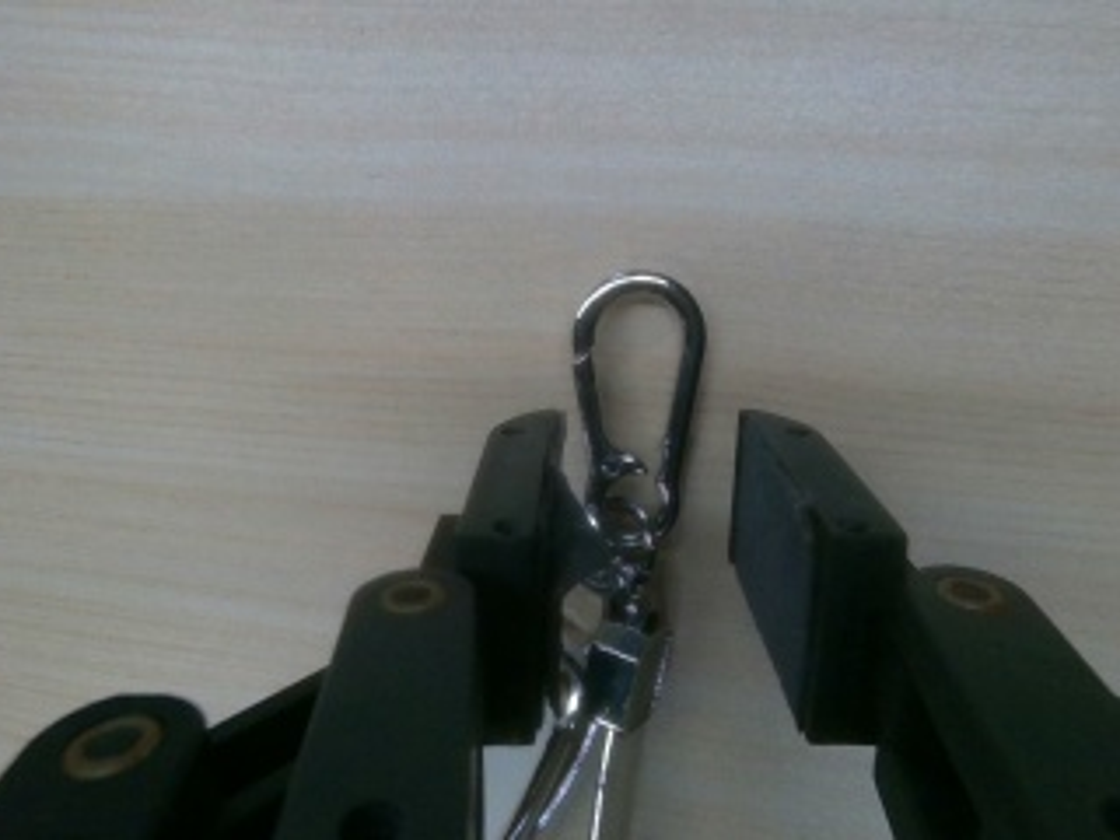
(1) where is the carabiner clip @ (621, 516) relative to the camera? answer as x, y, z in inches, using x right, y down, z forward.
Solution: (0.3, 0.6, 5.2)
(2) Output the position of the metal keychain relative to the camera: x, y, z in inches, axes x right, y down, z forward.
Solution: (0.2, 1.4, 4.8)
